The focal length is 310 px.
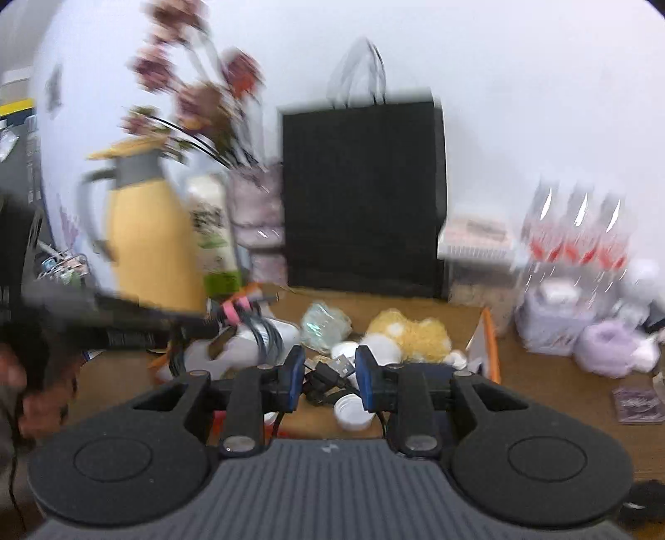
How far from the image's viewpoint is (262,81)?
0.51 m

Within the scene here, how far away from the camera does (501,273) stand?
35.7 centimetres

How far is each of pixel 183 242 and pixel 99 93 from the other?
3.446 ft

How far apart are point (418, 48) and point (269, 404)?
51.7 centimetres

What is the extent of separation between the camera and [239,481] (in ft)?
0.15

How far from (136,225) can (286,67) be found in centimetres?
39.3

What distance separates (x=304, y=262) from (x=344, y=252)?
8.0cm

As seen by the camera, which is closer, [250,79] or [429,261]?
[250,79]

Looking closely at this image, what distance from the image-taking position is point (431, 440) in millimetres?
57

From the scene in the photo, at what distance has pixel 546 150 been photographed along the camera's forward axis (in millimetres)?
357

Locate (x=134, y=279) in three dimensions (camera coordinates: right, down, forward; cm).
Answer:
(-27.0, 0.0, 36.0)

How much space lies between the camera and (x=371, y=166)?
395mm

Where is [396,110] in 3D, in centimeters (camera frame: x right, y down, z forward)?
(8.0, -21.4, 34.6)

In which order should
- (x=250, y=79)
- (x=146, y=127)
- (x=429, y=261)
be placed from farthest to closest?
1. (x=146, y=127)
2. (x=429, y=261)
3. (x=250, y=79)

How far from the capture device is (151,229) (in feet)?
1.15

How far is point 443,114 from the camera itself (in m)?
0.41

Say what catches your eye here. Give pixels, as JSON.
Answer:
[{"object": "dark cable", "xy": [328, 374]}]

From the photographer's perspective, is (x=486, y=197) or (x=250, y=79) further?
(x=486, y=197)
